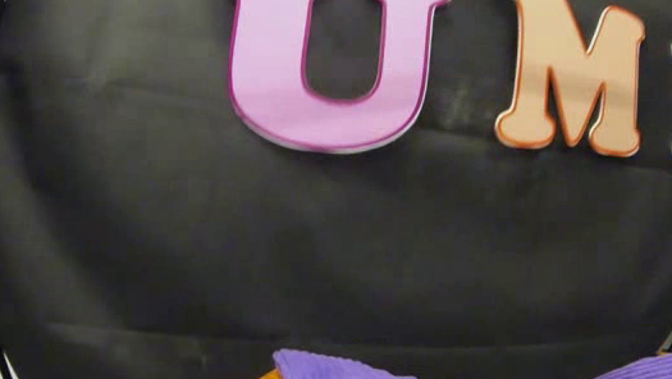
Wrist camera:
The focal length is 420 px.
Give me the range from the camera to point column 291, row 339.
A. 281 millimeters B. 148 millimeters C. 534 millimeters
=> C. 534 millimeters
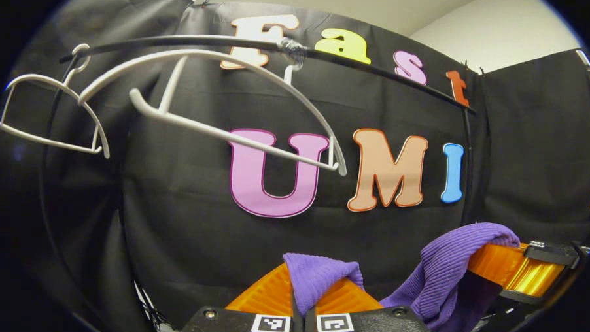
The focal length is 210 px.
Give me the range from the camera to point column 291, row 18.
A. 651 millimeters B. 318 millimeters
=> A. 651 millimeters
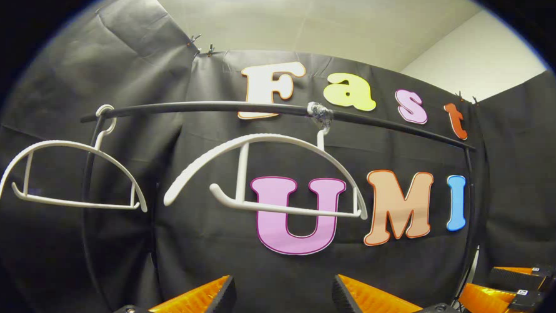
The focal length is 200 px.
Give me the range from the camera to point column 345, row 204.
A. 1061 millimeters B. 360 millimeters C. 618 millimeters
=> C. 618 millimeters
